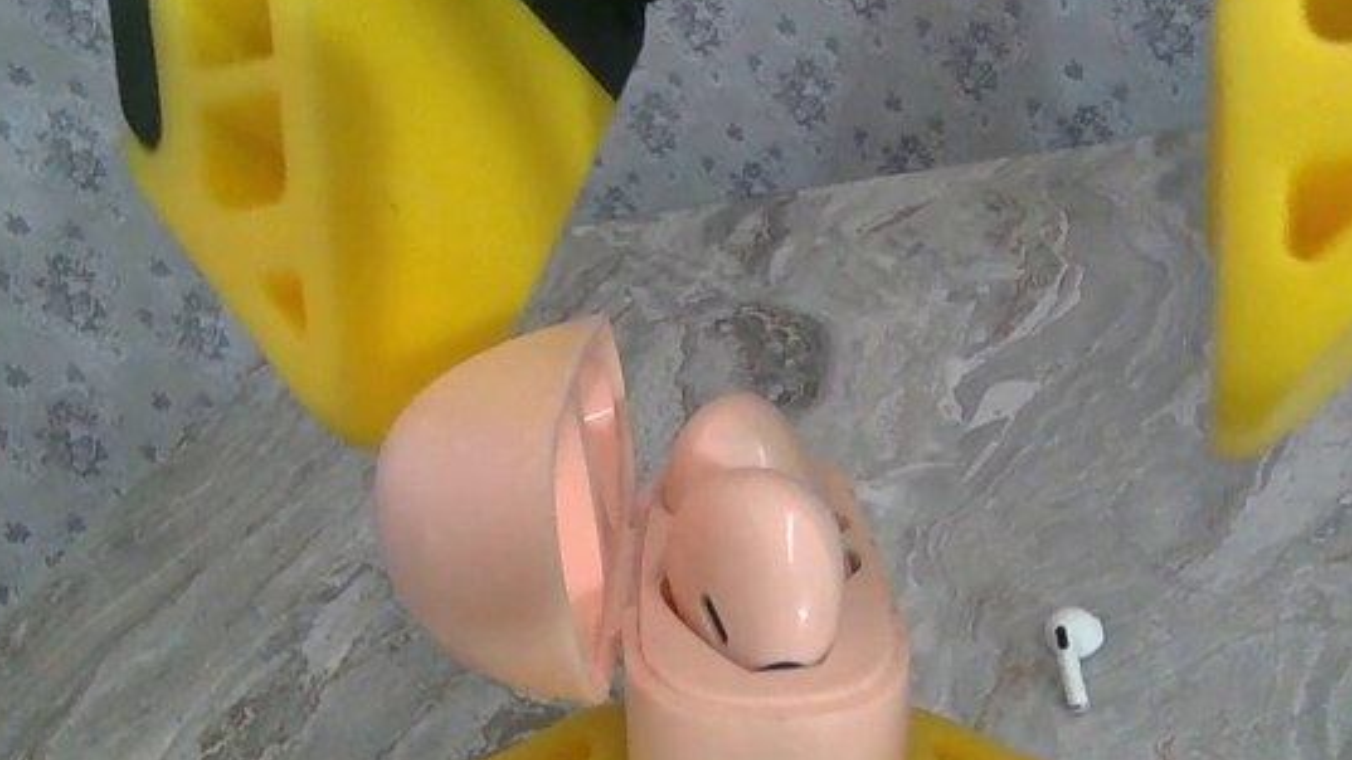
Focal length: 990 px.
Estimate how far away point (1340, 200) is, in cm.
5.8
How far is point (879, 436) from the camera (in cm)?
40.9
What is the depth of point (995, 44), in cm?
61.3
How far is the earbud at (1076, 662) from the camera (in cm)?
29.0
